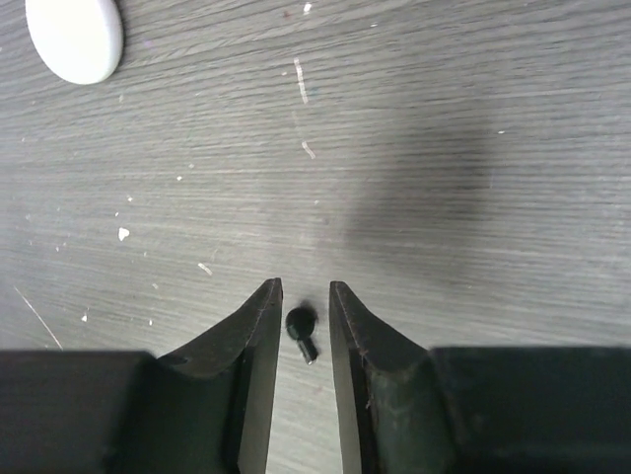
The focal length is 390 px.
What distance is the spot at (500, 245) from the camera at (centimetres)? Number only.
14

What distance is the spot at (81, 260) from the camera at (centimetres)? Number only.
27

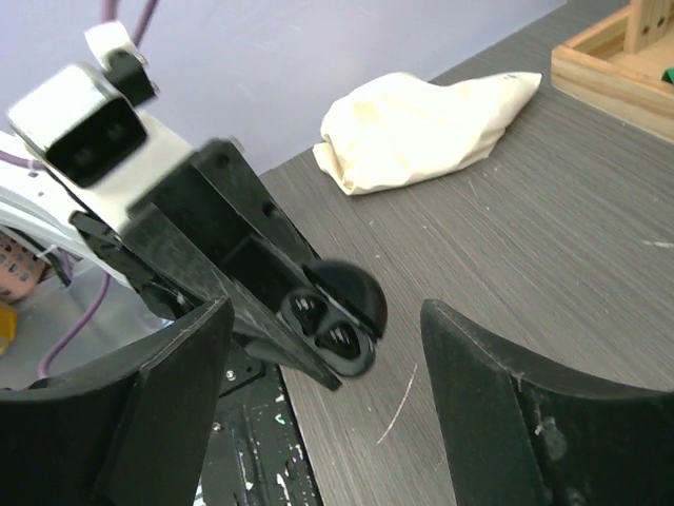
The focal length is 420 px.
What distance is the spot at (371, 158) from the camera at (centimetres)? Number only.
53

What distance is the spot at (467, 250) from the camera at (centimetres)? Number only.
44

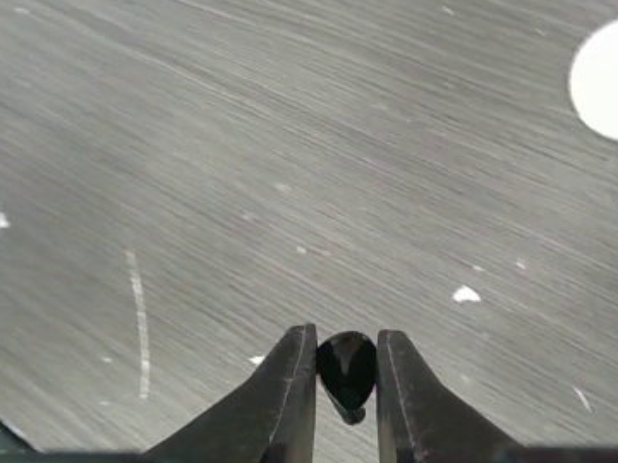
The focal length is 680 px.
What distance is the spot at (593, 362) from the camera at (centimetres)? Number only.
27

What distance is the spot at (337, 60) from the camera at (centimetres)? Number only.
33

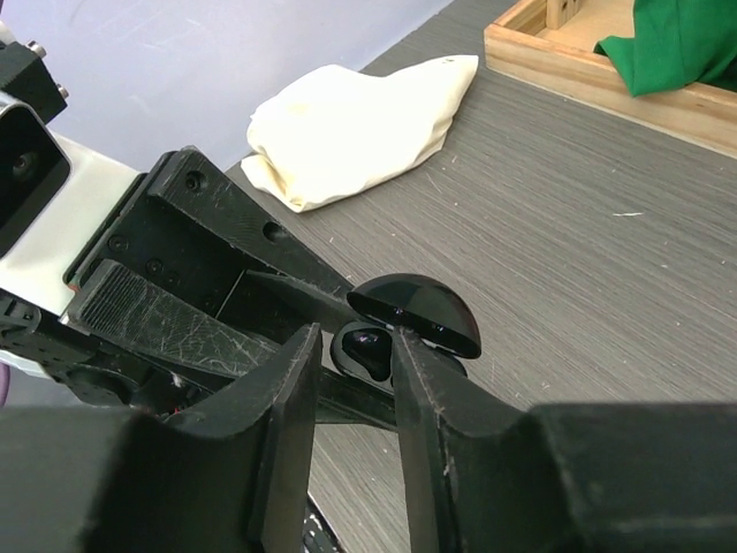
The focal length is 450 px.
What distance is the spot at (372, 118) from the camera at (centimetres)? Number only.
50

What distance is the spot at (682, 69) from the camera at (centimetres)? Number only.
39

